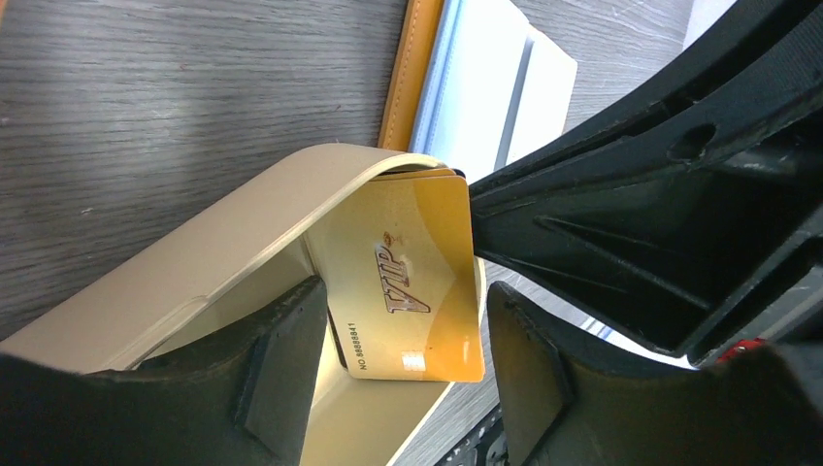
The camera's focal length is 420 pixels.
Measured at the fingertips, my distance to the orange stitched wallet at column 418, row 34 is 9 cm.
